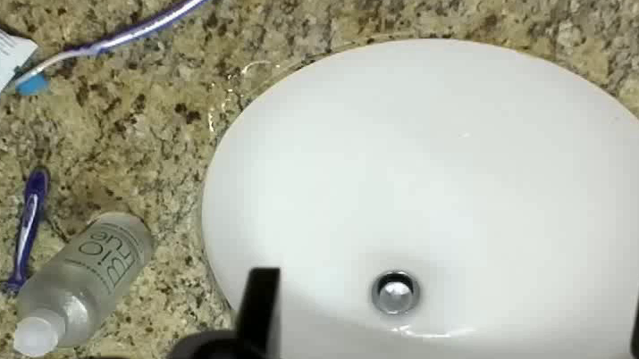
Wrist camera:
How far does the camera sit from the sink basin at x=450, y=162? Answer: 520 mm
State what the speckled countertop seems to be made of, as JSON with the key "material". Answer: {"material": "granite or a similar speckled stone"}
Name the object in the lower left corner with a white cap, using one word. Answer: Bottle
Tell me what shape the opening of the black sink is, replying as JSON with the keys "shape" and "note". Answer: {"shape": "oval", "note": "The sink is white, not black."}
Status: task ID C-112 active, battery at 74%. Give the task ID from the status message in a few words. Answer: Task ID C-112
